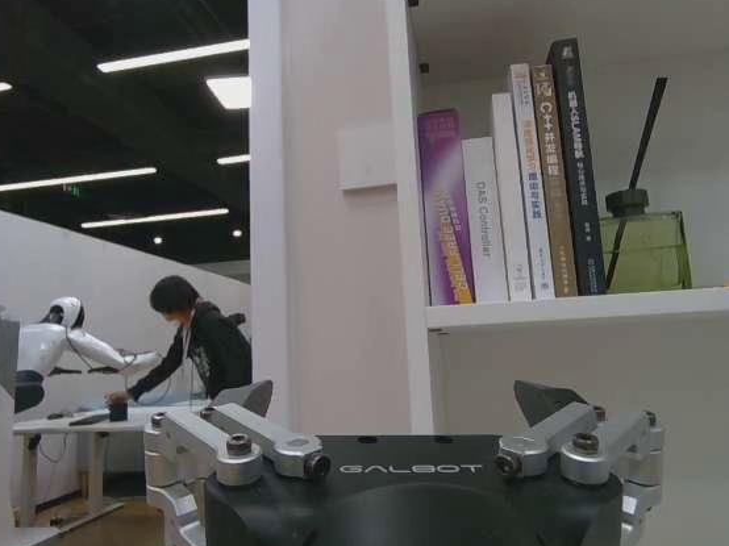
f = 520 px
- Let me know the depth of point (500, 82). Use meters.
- It's about 0.699 m away.
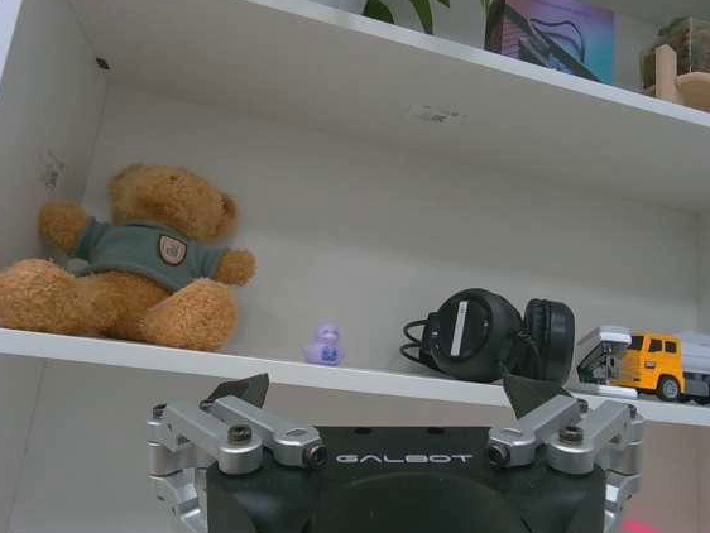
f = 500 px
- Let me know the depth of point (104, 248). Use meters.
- It's about 0.519 m away.
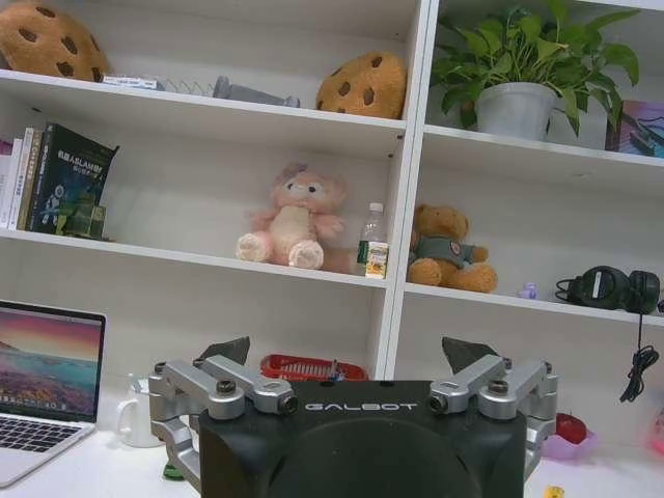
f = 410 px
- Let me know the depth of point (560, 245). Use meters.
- It's about 1.101 m away.
